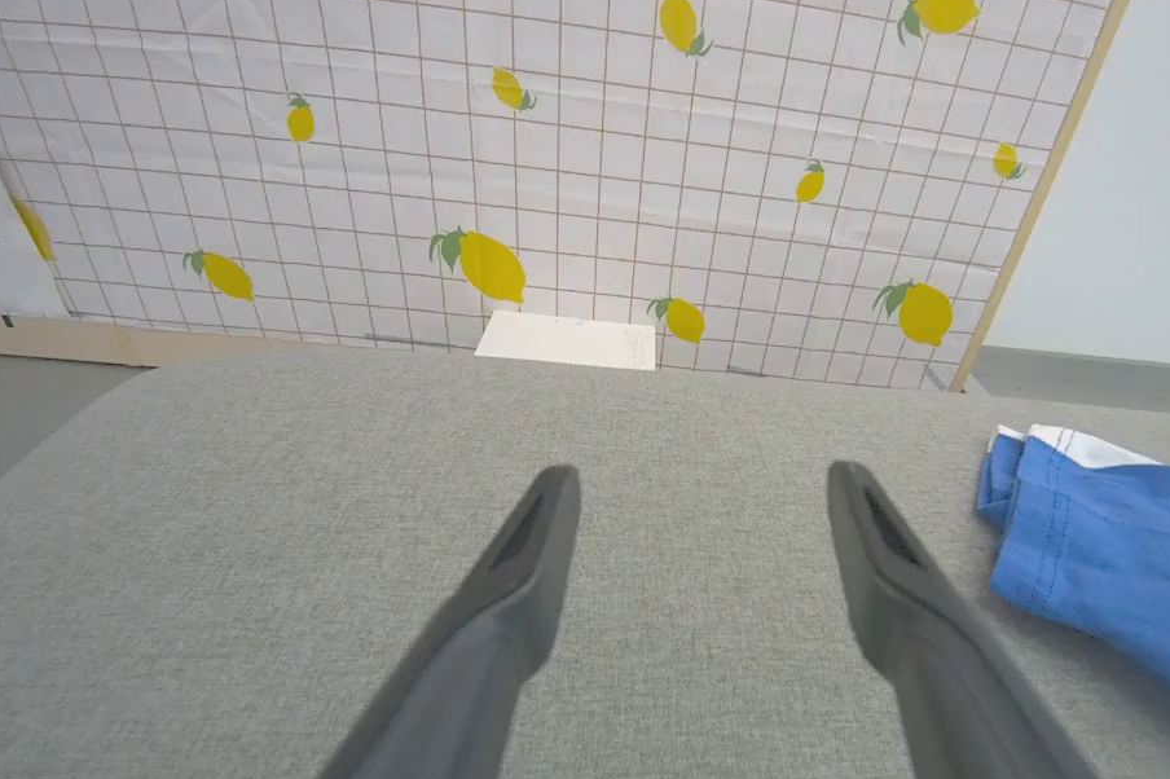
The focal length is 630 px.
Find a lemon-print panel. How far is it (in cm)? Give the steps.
Position in the image: (497, 163)
Endpoints: (11, 192), (1041, 192)
Apparent span = 1041 - 11 = 1030 px
Real span ~ 124.5 cm
Distance = focal length * real span / apparent span = 630 * 124.5 / 1030 = 76.2 cm
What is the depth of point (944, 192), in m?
0.767
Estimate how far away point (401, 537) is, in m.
0.233
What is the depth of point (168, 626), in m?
0.195
